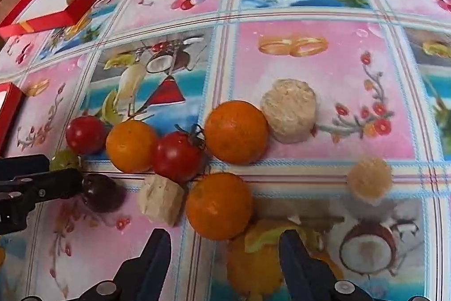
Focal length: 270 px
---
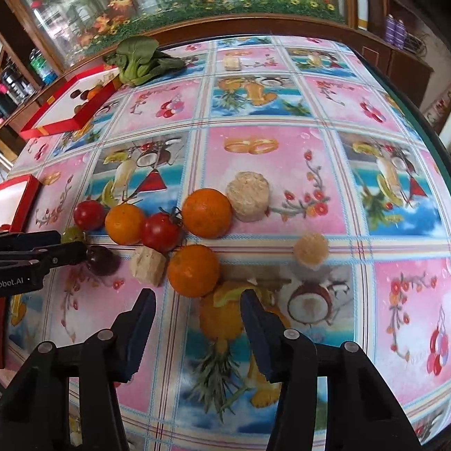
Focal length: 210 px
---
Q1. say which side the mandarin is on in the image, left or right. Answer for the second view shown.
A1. left

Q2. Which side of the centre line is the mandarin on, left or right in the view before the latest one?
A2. left

